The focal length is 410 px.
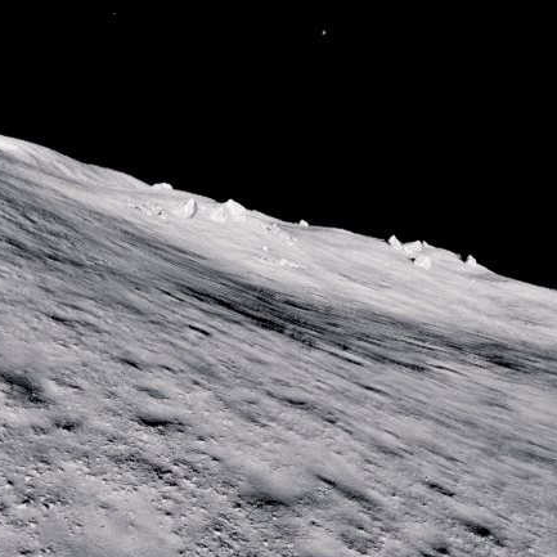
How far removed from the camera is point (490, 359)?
29.4 metres

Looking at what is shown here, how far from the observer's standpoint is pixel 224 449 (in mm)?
7036

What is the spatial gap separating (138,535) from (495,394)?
18.7 m

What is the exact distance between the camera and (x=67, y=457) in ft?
17.9

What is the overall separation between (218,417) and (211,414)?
13 cm

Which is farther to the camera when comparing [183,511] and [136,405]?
[136,405]

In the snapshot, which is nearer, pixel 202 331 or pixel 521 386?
pixel 202 331

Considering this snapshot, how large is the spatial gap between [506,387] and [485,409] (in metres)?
6.54

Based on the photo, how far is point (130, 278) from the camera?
15697mm

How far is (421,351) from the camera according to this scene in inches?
964

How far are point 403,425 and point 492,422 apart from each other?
5216 millimetres

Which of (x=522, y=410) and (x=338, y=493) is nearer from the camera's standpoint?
(x=338, y=493)

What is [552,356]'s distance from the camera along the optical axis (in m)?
42.5

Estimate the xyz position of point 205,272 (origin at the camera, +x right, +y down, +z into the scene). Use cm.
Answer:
(-488, -49, 2671)

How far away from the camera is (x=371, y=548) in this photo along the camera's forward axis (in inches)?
242

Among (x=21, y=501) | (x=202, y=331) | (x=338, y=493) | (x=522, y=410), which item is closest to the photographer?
(x=21, y=501)

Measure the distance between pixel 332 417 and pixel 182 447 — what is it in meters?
4.49

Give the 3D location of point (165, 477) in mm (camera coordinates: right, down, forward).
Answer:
(-1573, 2699, 5821)

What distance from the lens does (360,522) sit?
6.60 metres

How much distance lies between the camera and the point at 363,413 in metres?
11.2

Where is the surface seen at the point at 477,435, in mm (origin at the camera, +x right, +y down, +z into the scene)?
(5717, 4476, 12887)

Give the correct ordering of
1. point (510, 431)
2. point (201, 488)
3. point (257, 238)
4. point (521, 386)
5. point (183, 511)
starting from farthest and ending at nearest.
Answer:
point (257, 238), point (521, 386), point (510, 431), point (201, 488), point (183, 511)

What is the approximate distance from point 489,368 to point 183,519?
2464 cm
